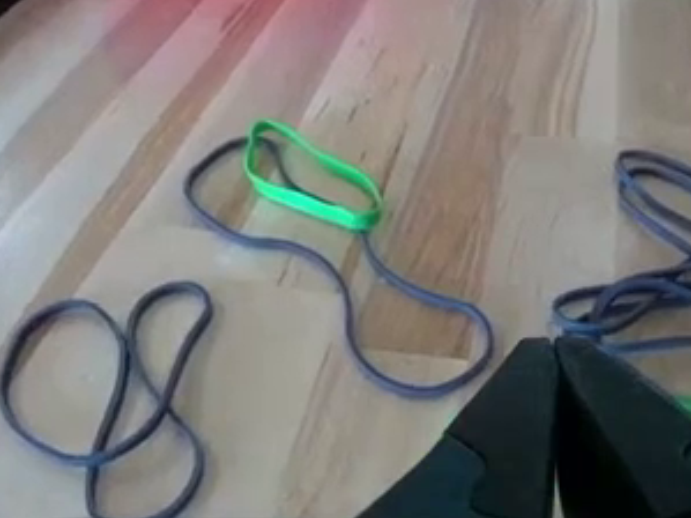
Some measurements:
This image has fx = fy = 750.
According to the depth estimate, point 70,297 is 269 mm from the camera.
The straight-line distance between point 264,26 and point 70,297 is 186 mm.
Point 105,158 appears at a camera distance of 324 mm.
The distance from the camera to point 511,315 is 236 mm.
